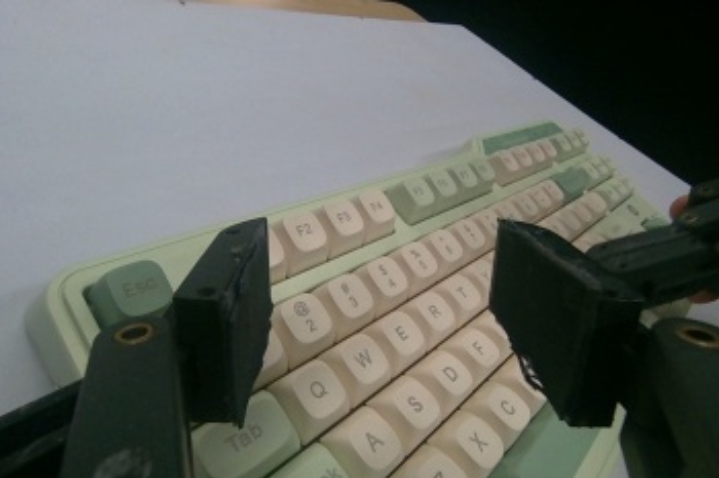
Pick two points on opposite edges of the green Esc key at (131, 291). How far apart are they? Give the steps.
Physical size ≈ 2.0 cm
Opposite edges: (89, 302), (167, 282)
Apparent size = √((167 - 89)² + (302 - 282)²) = 81 px
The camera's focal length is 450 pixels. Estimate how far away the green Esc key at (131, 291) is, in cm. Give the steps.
Distance = focal length × physical size / apparent size = 450 × 2.0 / 81 = 11.1 cm
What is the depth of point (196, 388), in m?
0.072
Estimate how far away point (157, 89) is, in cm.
24.3
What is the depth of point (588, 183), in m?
0.281
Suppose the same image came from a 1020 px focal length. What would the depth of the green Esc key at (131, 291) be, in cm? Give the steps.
Distance = focal length × physical size / apparent size = 1020 × 2.0 / 81 = 25.2 cm
